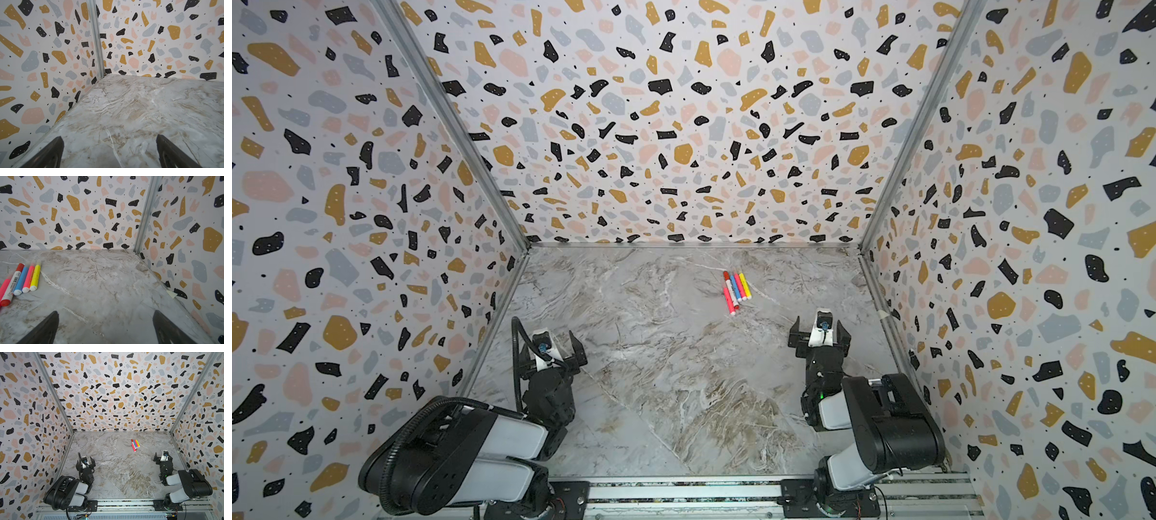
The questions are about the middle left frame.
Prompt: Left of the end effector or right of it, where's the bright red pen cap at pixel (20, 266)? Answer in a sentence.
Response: To grasp the bright red pen cap at pixel (20, 266), the jaws have to slide left.

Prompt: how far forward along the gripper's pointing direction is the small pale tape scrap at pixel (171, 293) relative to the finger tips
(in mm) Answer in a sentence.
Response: Along the gripper's pointing direction, the small pale tape scrap at pixel (171, 293) lies ahead of the fingertips by 163 mm.

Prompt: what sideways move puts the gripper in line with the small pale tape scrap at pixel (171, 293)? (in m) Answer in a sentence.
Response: In the left-right direction, the small pale tape scrap at pixel (171, 293) is displaced from the claw by 0.209 m right.

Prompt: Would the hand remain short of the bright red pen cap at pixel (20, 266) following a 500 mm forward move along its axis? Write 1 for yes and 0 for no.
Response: 0

